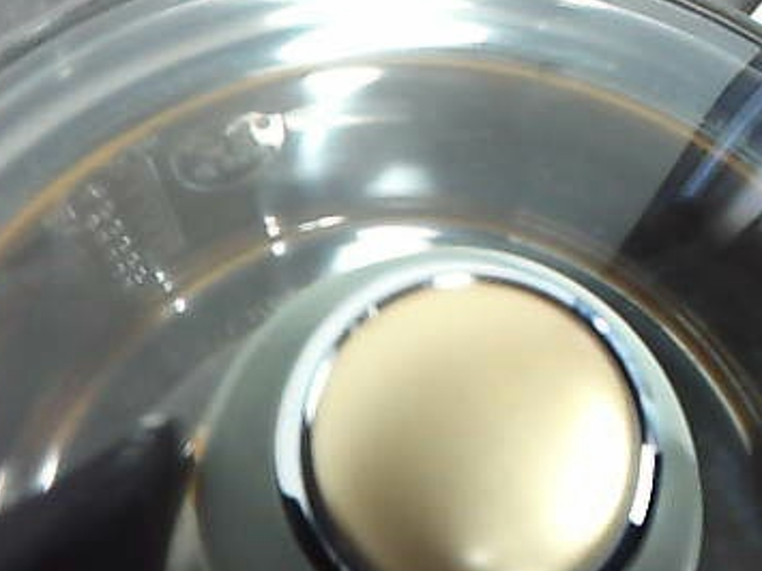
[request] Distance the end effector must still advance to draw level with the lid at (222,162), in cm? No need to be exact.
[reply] About 9cm along the axis.
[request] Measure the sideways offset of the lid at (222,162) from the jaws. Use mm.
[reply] Roughly 54mm to the left.
